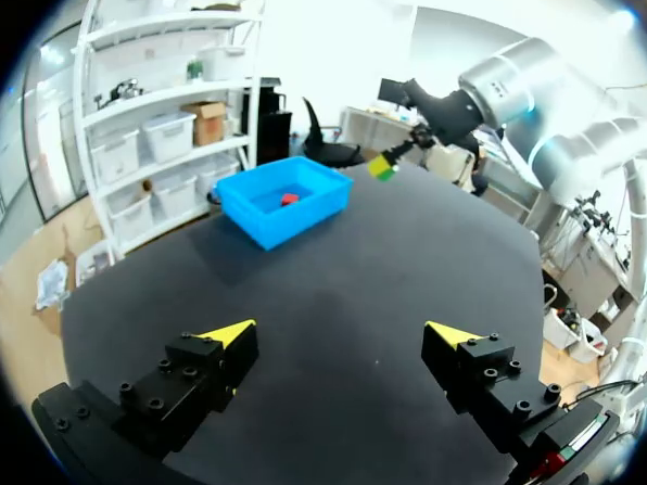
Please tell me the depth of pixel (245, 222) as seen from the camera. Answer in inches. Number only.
15.1
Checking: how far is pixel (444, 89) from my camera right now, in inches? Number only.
95.1
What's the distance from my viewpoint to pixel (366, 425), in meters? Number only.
0.186
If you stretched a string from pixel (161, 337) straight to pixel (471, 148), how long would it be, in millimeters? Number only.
2255
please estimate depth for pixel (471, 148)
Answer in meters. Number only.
1.593
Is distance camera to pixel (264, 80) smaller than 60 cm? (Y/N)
N
